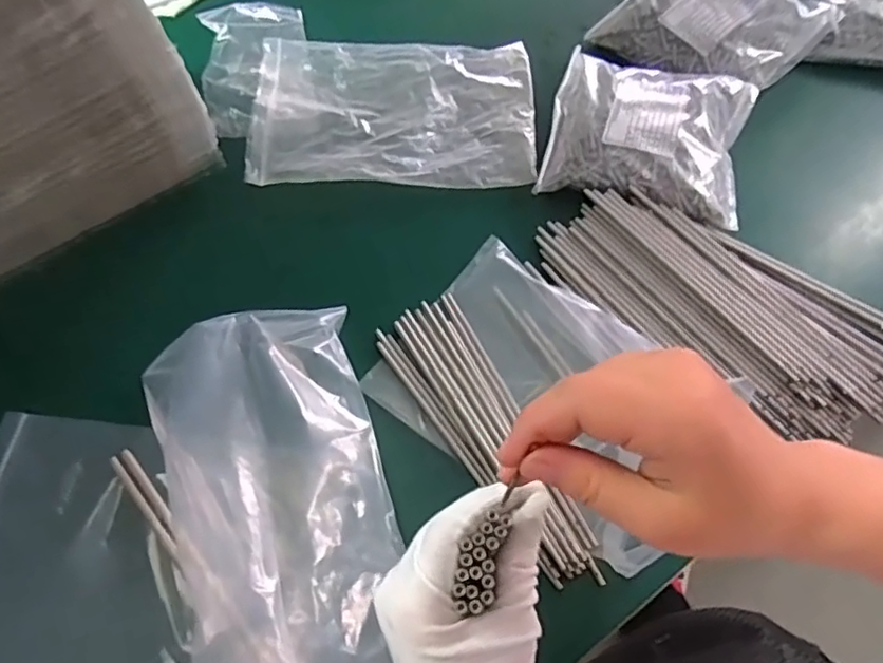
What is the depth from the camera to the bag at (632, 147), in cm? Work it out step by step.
Edges: (535, 182), (738, 222)
Real span across the view ≈ 20.7 cm
Apparent span = √((738 − 535)² + (222 − 182)²) = 207 px
Focal length ≈ 660 px
Depth = focal length × real span ÷ apparent span = 660 × 20.7 ÷ 207 = 66.0 cm
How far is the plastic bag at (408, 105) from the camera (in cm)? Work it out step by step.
Edges: (252, 113), (535, 114)
Real span across the view ≈ 29.9 cm
Apparent span = √((535 − 252)² + (114 − 113)²) = 283 px
Depth = focal length × real span ÷ apparent span = 660 × 29.9 ÷ 283 = 69.7 cm
